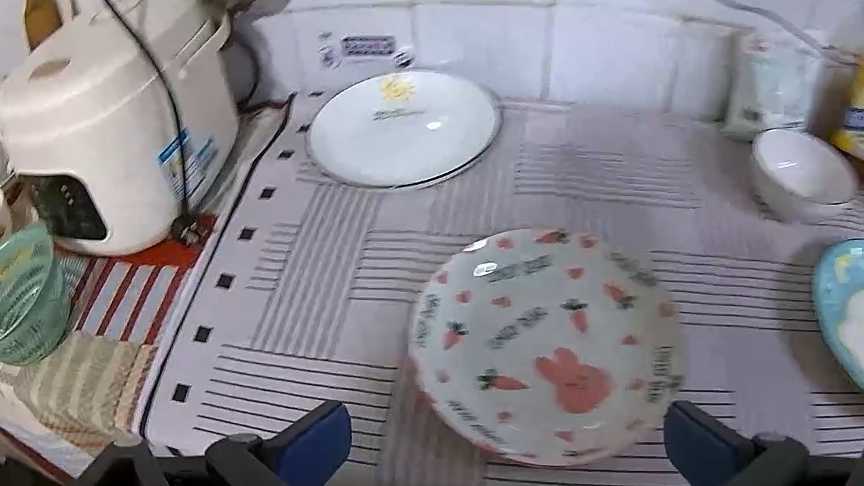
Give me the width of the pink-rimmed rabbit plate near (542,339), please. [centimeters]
20.0 centimeters

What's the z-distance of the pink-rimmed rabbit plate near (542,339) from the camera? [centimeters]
40.9 centimeters

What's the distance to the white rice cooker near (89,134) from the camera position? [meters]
0.335 meters

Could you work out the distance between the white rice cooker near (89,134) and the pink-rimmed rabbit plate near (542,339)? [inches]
16.7 inches

